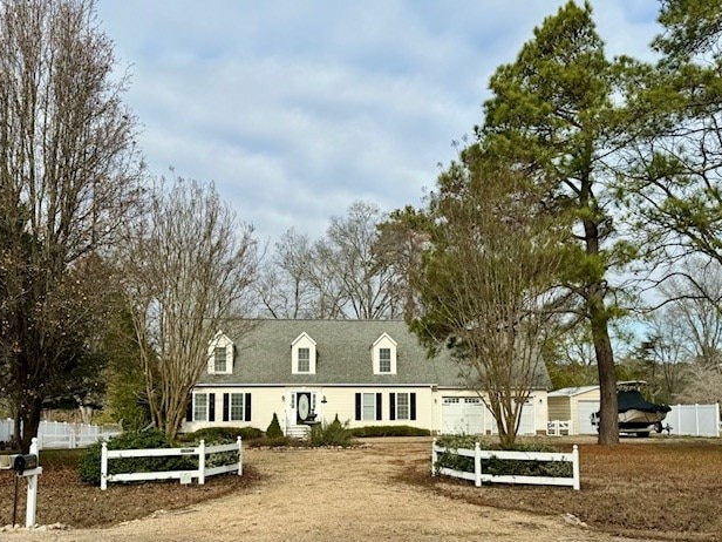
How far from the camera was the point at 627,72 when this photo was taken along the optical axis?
21983mm

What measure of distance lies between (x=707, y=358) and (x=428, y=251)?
1523 inches

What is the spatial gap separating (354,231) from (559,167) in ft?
92.8

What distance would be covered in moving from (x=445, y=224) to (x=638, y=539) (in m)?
10.1

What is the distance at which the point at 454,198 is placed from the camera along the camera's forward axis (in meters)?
18.8

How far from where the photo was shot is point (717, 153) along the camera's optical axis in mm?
20880

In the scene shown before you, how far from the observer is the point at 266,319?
3921 centimetres

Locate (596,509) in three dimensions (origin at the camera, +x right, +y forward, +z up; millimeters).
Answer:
(3415, 11555, -3466)

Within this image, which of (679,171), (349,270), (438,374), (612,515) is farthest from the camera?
(349,270)

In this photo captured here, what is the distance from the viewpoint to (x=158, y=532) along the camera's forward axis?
32.4ft

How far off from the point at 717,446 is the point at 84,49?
76.6 ft

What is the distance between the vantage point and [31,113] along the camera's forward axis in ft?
57.6

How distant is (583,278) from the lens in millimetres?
22160

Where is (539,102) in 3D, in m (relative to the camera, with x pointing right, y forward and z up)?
(5.51, 24.54, 5.19)

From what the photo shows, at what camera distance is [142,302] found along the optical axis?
18.0 metres

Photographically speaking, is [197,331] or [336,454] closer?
[197,331]

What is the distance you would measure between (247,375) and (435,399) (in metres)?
8.79

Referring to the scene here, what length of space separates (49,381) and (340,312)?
1291 inches

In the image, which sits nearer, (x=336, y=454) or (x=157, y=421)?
(x=157, y=421)

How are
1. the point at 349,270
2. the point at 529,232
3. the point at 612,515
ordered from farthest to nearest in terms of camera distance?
the point at 349,270 > the point at 529,232 > the point at 612,515

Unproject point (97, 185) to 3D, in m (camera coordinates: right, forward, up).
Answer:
(-6.00, 18.18, 1.94)

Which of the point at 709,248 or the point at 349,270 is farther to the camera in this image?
the point at 349,270

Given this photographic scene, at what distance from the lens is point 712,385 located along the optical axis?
46.4 meters
